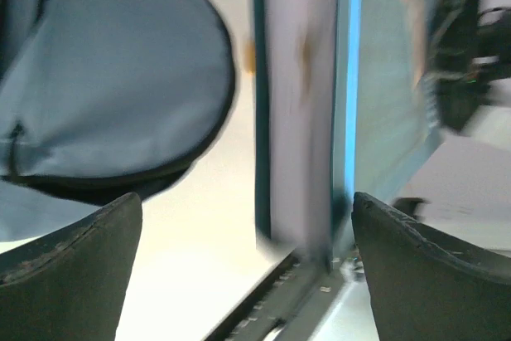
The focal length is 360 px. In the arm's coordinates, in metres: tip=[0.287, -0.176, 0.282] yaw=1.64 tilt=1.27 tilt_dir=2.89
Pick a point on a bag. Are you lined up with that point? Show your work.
Bag: pixel (63, 81)
Spot straight below the gripper: (43, 227)
Gap right in the picture ≈ -0.015 m (as if seen from straight overhead; perspective puts the point's pixel right of the landing spot)
Gap up in the picture ≈ 0.126 m
Picture right, in the arm's axes = (cos(yaw), sin(yaw)) = (cos(1.64), sin(1.64)) = (-0.069, 0.998)
Picture up, in the arm's axes = (-sin(yaw), cos(yaw)) = (-0.998, -0.069)
Move = gap right × picture right + gap up × picture up = -0.015 × (-0.069, 0.998) + 0.126 × (-0.998, -0.069) = (-0.125, -0.024) m
Goal = tip + move = (0.287, -0.176) + (-0.125, -0.024) = (0.162, -0.200) m
Distance to move = √((-0.125)² + (-0.024)²) = 0.127 m
Lined up (within 0.02 m)? 0.127 ≥ 0.02, so no
